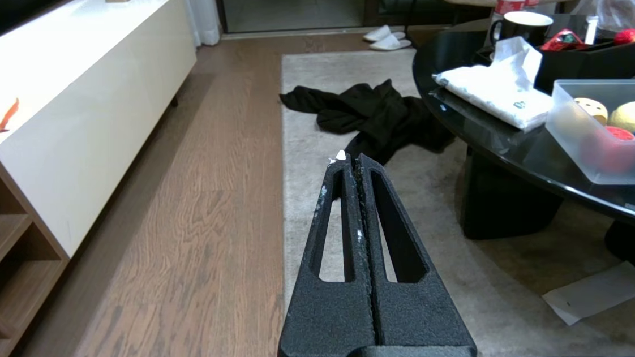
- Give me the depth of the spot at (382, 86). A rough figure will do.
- 144 cm.
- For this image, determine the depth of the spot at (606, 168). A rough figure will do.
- 48 cm.
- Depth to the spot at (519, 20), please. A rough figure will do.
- 73 cm.
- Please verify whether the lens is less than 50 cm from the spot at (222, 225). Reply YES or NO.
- NO.
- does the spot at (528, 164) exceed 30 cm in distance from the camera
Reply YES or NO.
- YES.
